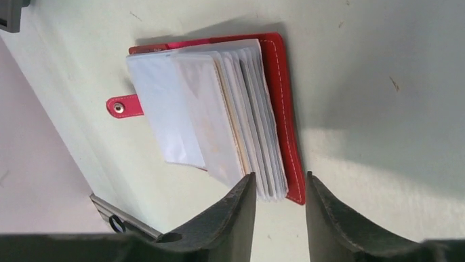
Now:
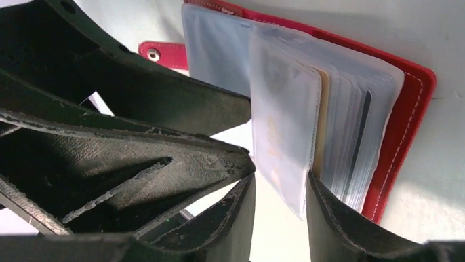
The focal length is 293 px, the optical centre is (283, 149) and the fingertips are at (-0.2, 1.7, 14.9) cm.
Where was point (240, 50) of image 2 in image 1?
[170, 75]
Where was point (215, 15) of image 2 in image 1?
[149, 55]
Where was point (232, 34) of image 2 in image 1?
[163, 65]
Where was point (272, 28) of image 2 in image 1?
[183, 46]
